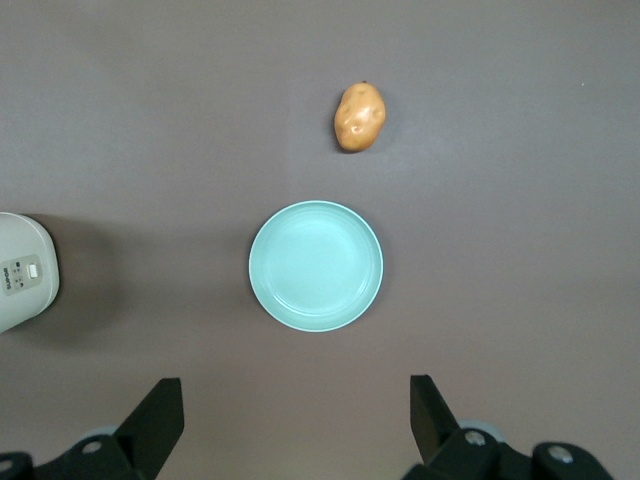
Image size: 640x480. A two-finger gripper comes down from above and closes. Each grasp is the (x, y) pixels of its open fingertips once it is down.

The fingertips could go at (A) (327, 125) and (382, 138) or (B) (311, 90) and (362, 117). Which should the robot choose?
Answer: A

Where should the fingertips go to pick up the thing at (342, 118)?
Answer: [[330, 107], [387, 130]]

